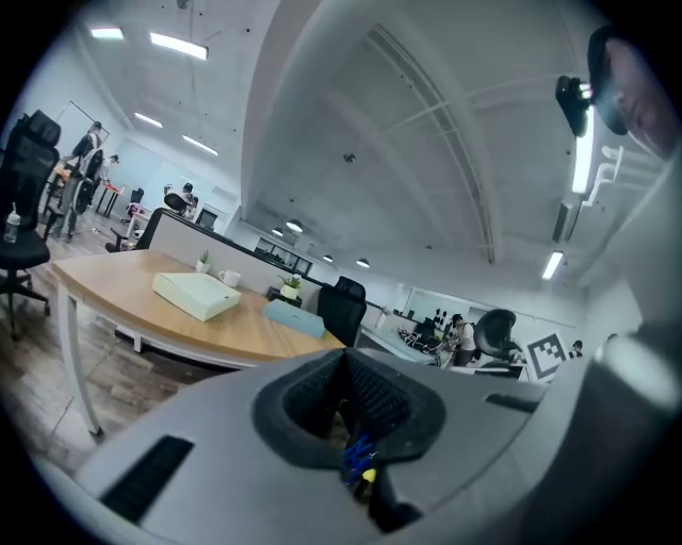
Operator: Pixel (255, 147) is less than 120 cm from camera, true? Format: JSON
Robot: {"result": false}
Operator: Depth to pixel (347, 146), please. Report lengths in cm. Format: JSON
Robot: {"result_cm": 255.2}
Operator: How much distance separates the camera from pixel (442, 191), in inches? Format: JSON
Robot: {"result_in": 103.8}
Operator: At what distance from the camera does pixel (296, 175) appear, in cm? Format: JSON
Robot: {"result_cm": 385.3}
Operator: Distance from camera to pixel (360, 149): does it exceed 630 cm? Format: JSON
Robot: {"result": false}
